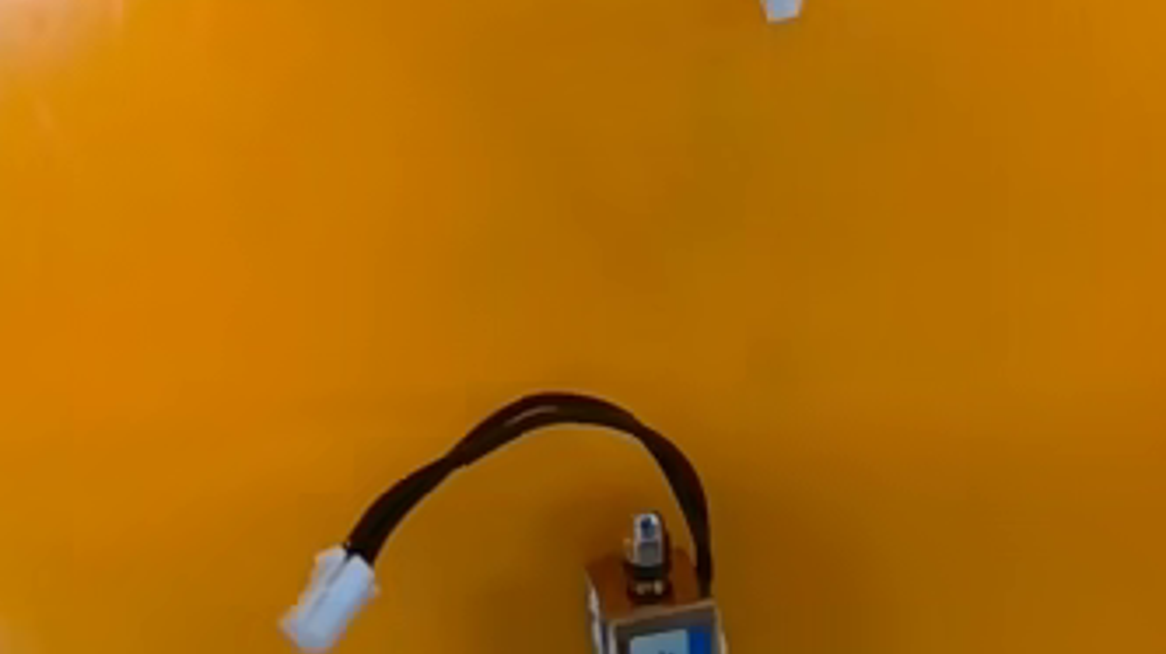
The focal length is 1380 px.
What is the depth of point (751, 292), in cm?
17.5
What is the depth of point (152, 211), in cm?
16.5
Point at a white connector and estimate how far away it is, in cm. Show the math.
Location: (341, 589)
Edge pixels: (301, 649), (357, 556)
Span in the image = sqrt((357 - 301)^2 + (649 - 556)^2) = 109 px
Actual span ≈ 1.4 cm
Depth = focal length * actual span / span in the image = 1380 * 1.4 / 109 = 17.7 cm
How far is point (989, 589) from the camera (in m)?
0.18
